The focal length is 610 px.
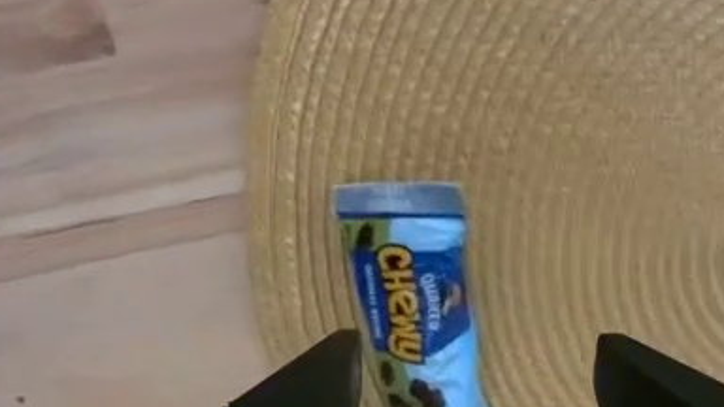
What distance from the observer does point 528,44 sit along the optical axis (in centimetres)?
17.7

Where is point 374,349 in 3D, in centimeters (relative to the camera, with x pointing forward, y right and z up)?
(19.3, 0.4, -4.7)

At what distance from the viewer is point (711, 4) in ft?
0.557

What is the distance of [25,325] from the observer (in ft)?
0.702

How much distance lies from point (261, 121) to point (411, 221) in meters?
0.055

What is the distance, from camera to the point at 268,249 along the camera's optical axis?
0.198m

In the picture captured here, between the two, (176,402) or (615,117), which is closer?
(615,117)

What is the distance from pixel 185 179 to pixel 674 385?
0.516 feet

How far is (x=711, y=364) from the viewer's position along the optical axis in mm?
197

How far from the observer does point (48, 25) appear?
18.8 cm

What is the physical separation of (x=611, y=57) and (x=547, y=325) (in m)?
0.087

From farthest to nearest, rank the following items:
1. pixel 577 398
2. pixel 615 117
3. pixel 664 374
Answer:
1. pixel 577 398
2. pixel 615 117
3. pixel 664 374

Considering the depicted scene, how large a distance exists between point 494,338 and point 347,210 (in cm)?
6.7

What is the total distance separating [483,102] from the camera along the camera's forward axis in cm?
18.2

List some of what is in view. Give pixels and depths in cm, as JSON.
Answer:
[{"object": "blue-and-white granola bar", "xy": [427, 377], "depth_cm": 18.3}]

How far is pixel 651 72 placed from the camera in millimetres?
176

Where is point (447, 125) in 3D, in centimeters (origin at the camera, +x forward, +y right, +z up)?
(18.5, 2.6, 2.3)
